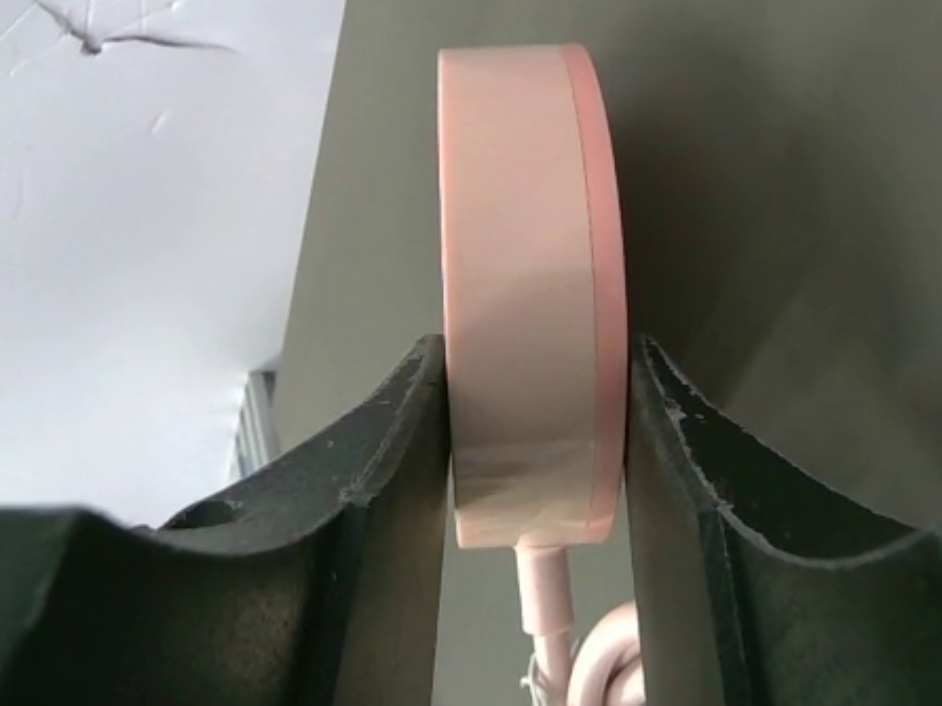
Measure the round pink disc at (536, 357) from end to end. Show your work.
True size ~ 8.8 cm
Edges: (524, 47), (544, 543)
Apparent size = sqrt((544 - 524)**2 + (543 - 47)**2) = 496 px
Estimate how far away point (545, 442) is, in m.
0.13
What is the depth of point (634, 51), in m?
0.19
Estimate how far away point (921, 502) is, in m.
0.13
